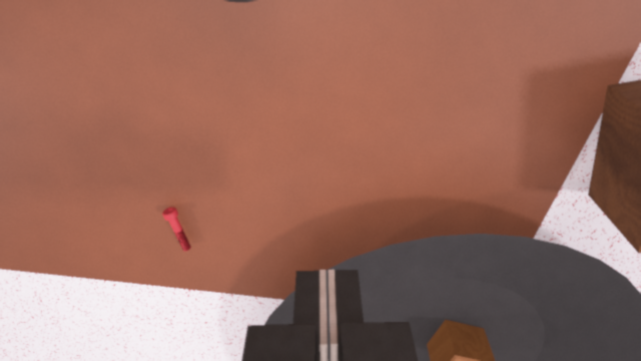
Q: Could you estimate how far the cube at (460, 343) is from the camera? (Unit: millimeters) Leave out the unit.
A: 205
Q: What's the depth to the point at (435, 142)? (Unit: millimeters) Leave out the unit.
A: 164
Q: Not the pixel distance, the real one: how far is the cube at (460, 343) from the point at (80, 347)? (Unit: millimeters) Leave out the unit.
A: 216
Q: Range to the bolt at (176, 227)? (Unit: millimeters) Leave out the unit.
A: 186
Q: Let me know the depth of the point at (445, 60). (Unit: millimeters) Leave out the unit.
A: 146
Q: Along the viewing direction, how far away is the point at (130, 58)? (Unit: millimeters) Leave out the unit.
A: 149
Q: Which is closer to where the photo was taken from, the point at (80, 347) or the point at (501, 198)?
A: point at (501, 198)
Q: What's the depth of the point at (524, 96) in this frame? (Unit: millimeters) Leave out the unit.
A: 153
